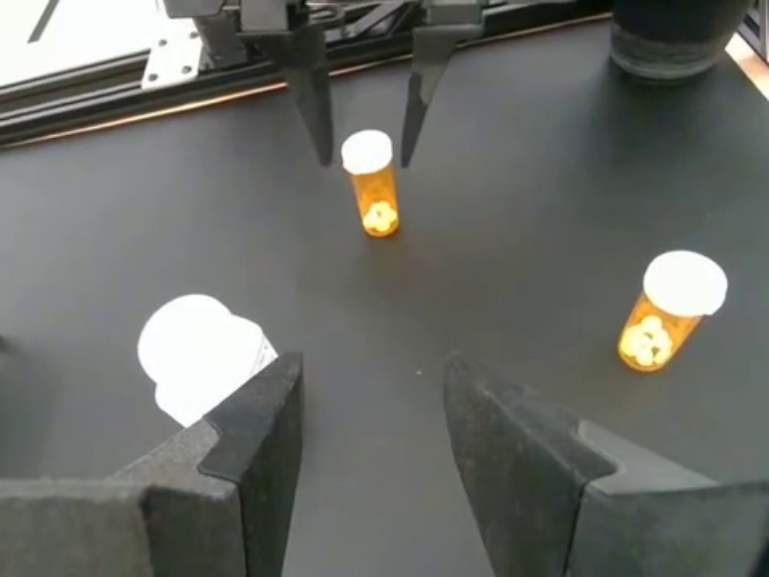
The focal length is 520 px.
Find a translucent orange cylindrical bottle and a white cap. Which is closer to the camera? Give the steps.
Translucent orange cylindrical bottle: pixel (366, 151), depth ≈ 27.4 cm
White cap: pixel (683, 281), depth ≈ 19.8 cm
Comparison: 19.8 < 27.4
Closer: white cap
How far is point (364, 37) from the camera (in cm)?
40.9
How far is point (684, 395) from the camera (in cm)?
23.2
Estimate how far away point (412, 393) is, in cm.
26.0
